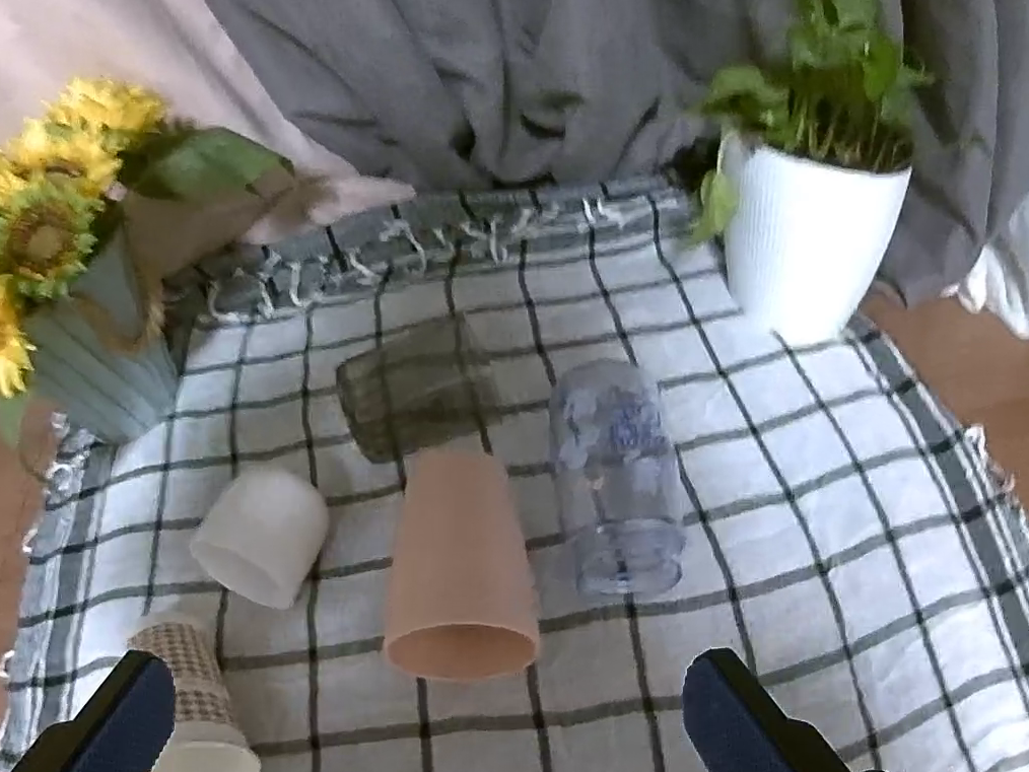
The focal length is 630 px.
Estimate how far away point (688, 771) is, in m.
0.26
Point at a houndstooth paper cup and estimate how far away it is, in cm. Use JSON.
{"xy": [197, 718], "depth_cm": 27.2}
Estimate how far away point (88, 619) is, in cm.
38.2
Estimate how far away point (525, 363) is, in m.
0.44
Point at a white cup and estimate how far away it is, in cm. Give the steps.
Position in the image: (265, 536)
Endpoints: (212, 505), (316, 561)
Span in pixels = √((316 − 212)² + (561 − 505)²) = 118 px
Actual span ≈ 6.6 cm
Distance = focal length × actual span / span in pixels = 630 × 6.6 / 118 = 35.2 cm
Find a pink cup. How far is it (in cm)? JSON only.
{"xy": [463, 566], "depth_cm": 28.2}
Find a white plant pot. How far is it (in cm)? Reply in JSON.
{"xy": [816, 236], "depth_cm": 32.4}
